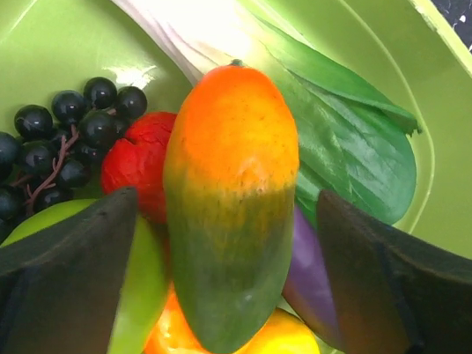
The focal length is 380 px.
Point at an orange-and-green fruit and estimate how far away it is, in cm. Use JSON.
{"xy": [233, 151], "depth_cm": 13.9}
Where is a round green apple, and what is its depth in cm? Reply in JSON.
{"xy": [145, 278], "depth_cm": 15.9}
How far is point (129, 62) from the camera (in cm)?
22.7
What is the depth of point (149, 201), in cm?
17.9
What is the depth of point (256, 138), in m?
0.14
